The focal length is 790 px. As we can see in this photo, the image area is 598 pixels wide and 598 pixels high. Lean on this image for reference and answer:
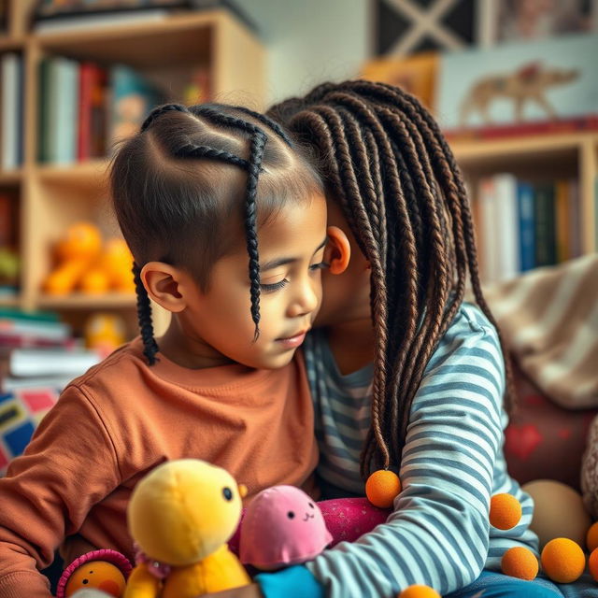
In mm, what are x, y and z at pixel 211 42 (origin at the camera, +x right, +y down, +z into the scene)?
(-259, -760, 2338)

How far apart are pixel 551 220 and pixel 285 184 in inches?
54.5

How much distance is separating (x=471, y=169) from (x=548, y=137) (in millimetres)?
269

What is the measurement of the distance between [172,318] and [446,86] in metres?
1.42

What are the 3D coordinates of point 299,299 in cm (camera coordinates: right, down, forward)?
(0, 0, 84)

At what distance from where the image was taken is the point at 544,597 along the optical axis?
2.28 feet

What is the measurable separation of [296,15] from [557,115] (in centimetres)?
89

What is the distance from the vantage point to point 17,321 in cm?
216

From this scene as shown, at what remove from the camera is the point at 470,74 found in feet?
6.93

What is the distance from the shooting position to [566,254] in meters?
2.02

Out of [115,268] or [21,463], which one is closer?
[21,463]

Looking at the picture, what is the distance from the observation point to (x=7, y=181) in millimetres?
2496

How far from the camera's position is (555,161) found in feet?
7.07

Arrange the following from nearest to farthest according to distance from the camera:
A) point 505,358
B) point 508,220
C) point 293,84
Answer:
point 505,358
point 508,220
point 293,84

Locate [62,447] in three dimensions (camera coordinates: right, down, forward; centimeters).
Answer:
(-24, 15, 80)

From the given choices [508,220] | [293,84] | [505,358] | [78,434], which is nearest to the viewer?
[78,434]

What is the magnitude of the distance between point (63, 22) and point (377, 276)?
6.19ft

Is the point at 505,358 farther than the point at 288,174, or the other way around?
the point at 505,358

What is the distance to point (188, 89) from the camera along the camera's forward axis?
237cm

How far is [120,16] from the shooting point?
2.33 metres

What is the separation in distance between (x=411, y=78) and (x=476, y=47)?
23cm

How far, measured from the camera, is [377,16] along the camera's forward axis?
2359mm

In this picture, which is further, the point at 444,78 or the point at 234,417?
the point at 444,78
